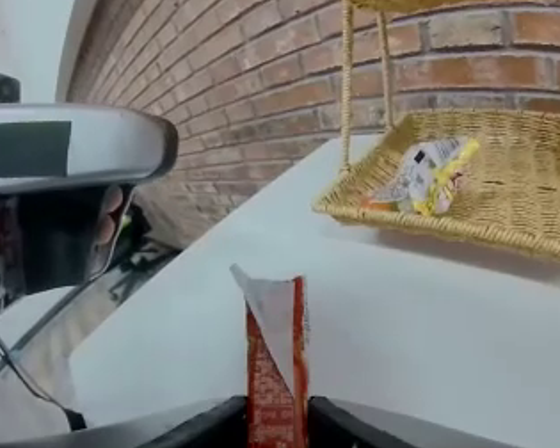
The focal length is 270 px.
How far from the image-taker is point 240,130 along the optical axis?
0.76 m

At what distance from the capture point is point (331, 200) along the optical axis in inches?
8.87

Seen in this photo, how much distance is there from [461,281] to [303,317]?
13.4 centimetres

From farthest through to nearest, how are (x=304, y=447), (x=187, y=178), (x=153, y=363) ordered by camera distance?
1. (x=187, y=178)
2. (x=153, y=363)
3. (x=304, y=447)

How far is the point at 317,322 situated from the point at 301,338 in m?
0.08

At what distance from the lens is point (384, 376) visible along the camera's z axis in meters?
0.13

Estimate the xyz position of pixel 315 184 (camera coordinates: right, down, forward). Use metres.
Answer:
(0.052, -0.059, 0.397)

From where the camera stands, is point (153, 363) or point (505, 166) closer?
point (153, 363)

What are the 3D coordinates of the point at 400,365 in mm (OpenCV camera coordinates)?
(72, 81, 136)

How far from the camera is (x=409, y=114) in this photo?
34.6 centimetres

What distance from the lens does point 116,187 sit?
12.3cm

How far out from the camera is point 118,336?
0.25 metres

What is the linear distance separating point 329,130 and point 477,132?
0.33m

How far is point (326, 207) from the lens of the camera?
0.688 feet

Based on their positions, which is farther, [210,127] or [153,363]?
[210,127]

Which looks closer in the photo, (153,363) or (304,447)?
(304,447)

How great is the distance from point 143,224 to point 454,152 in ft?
6.31

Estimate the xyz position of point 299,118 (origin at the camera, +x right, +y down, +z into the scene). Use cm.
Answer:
(4.4, -24.2, 60.7)

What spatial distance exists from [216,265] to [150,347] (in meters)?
0.12

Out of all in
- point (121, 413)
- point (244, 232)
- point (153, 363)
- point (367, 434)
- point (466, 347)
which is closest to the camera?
point (367, 434)

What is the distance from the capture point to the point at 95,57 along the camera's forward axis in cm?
107.7

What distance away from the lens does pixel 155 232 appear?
219.0 centimetres

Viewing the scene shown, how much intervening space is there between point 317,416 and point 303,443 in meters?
0.02
